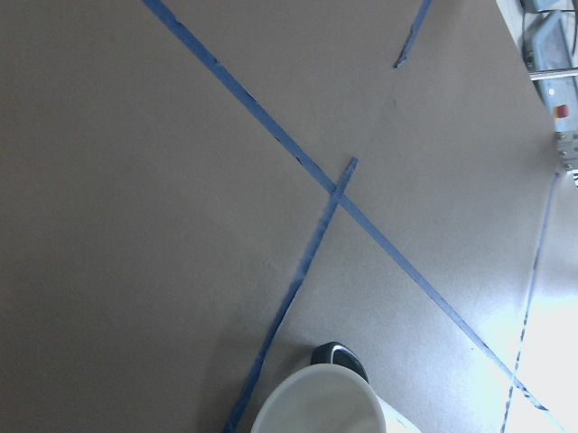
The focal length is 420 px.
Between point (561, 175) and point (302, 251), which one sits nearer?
point (302, 251)

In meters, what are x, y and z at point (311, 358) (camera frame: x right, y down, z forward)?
(0.016, 0.103, 0.306)

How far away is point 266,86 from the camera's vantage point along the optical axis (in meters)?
0.292

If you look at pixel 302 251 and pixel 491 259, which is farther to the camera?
pixel 491 259

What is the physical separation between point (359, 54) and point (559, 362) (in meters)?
0.594

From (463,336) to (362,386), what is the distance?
0.252 meters

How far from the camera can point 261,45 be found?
29.0 cm

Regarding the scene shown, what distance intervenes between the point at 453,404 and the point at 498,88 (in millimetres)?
390

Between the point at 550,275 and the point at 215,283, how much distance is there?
59.0 cm

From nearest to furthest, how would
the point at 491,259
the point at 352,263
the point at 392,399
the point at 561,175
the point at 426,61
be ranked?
the point at 352,263 → the point at 392,399 → the point at 426,61 → the point at 491,259 → the point at 561,175

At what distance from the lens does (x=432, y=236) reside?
42.4 centimetres

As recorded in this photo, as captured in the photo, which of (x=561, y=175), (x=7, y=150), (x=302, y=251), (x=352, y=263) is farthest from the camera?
(x=561, y=175)

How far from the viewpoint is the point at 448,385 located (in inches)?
17.09

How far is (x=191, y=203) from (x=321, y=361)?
0.142 meters

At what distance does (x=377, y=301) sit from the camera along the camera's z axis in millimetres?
362

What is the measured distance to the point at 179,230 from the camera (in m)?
0.244

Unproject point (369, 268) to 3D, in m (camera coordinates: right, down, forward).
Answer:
(0.069, 0.043, 0.358)

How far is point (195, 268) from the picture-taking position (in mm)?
250

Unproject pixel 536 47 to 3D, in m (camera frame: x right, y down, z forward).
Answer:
(0.501, -0.347, 0.846)

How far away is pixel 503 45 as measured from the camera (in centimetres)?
55.8

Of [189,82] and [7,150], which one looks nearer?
[7,150]

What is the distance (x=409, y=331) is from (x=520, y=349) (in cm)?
26.6

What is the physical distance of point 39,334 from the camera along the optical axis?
0.640 feet
